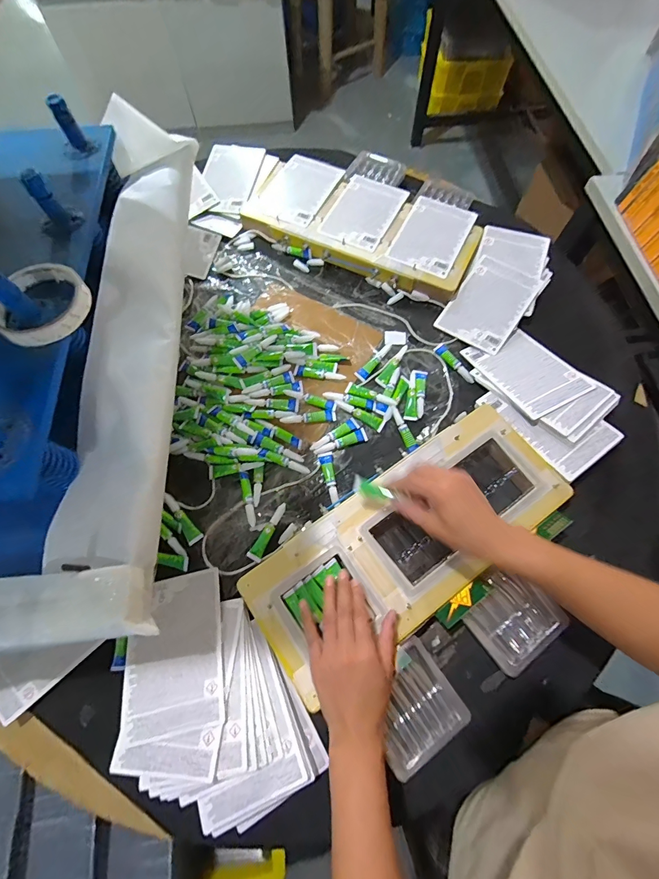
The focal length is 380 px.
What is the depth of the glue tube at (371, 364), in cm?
61.6
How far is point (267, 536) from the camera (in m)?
0.511
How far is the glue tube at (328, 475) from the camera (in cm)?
54.5
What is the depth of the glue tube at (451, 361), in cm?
61.3
